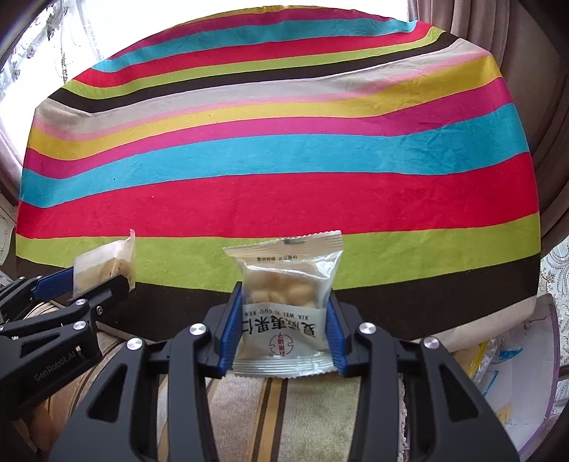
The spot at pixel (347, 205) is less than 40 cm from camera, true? yes
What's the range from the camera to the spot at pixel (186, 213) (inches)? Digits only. 7.2
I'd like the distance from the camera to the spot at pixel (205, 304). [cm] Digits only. 14.1
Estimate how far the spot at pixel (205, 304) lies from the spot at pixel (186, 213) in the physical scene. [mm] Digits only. 86
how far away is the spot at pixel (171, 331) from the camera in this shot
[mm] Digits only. 131
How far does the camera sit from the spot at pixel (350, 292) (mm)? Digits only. 141
